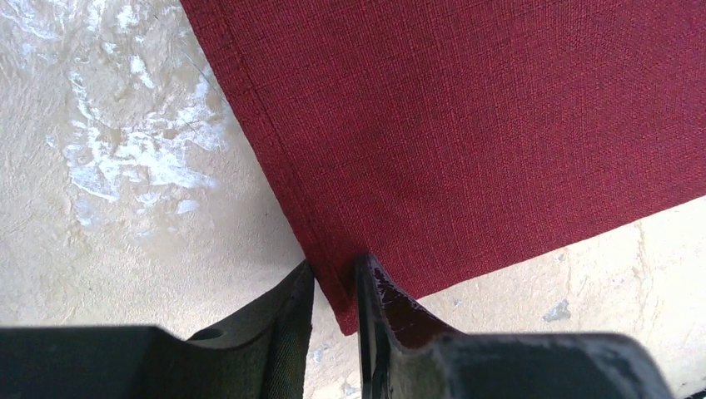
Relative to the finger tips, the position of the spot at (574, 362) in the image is lower.
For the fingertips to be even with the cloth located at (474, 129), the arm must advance 29 millimeters.
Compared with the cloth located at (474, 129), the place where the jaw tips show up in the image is lower.
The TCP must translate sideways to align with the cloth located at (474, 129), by 51 millimeters to the right.
